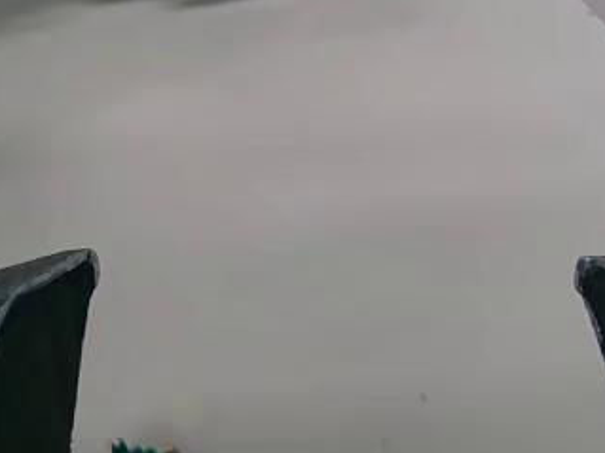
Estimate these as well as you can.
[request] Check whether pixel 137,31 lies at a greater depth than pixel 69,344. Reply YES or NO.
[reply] YES.
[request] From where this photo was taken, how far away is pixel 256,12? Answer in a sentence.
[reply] From the look of it, pixel 256,12 is 17.4 inches from the camera.
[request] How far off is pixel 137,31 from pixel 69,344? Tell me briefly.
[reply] As the crow flies, pixel 69,344 to pixel 137,31 is 14.2 inches.
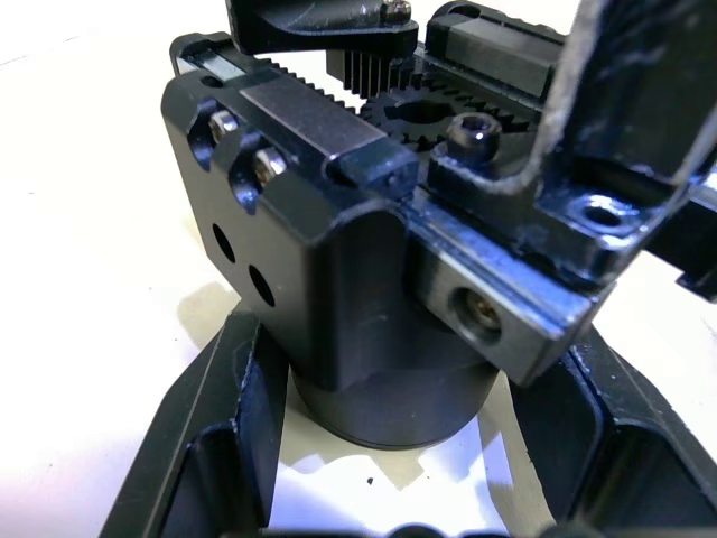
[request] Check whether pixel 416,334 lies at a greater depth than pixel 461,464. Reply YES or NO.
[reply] NO.
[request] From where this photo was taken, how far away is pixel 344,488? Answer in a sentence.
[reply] From the look of it, pixel 344,488 is 3.4 inches from the camera.
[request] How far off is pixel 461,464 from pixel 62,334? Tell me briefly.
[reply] As the crow flies, pixel 62,334 to pixel 461,464 is 3.7 inches.
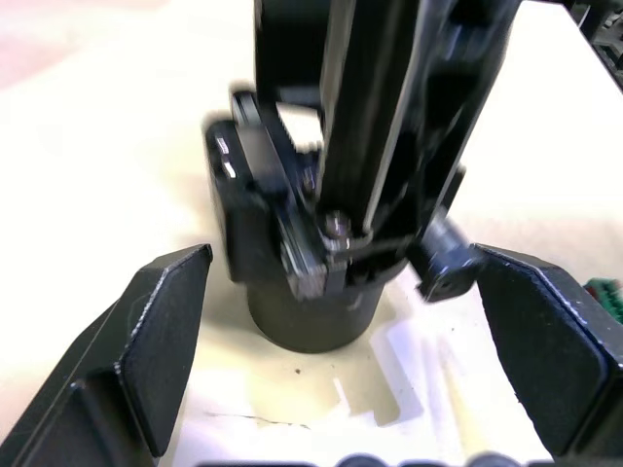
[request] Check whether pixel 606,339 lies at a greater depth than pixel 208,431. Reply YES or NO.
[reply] NO.
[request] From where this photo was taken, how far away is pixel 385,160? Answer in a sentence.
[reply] From the look of it, pixel 385,160 is 2.6 inches from the camera.
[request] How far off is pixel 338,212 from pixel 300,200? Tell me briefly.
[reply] As the crow flies, pixel 300,200 to pixel 338,212 is 0.4 inches.
